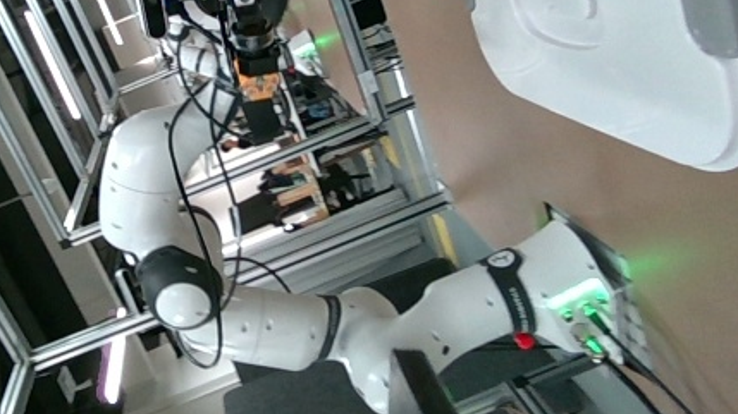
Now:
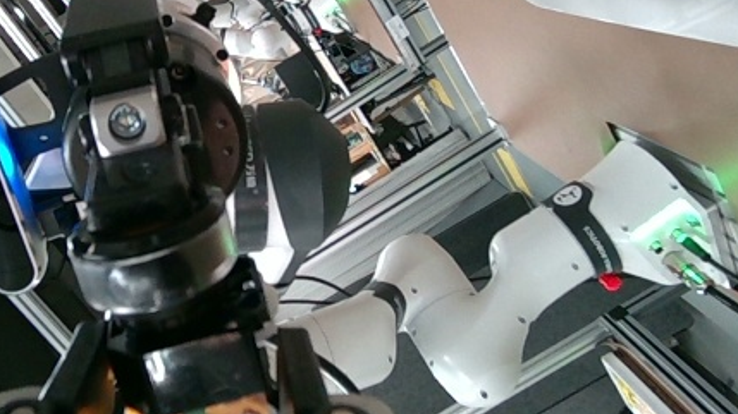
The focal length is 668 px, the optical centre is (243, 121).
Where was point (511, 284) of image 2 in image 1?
[439, 325]
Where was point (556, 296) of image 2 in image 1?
[476, 343]
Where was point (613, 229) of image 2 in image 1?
[534, 294]
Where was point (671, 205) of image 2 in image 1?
[586, 281]
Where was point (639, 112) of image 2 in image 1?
[572, 197]
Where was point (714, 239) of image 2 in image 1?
[616, 318]
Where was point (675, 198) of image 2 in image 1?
[590, 276]
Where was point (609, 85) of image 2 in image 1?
[552, 169]
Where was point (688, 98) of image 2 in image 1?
[615, 192]
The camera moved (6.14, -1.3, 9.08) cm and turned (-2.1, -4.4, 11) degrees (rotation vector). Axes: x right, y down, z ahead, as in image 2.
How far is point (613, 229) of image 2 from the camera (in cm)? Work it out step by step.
In image 1: (534, 294)
Lens distortion: small
Corrected for the turn = (534, 294) rotated by (2.1, 4.4, -11) degrees = (621, 209)
Shift in y = 209 − 229 = -20 px
Pixels from centre = 209 − 121 = 88 px
Depth = (focal length × move down − pixels from centre × move ahead) / shift = (668 × (-1.3) − 88 × 9.08) / (-20) = (-868.4 − 799.04) / (-20) = -1667.44 / (-20) = 83.4 cm
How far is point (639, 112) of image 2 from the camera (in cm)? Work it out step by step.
In image 1: (572, 197)
Lens distortion: small
Corrected for the turn = (572, 197) rotated by (2.1, 4.4, -11) degrees = (644, 103)
Shift in y = 103 − 112 = -9 px, too small to triangulate
Depth by eye ≈ 83.0 cm
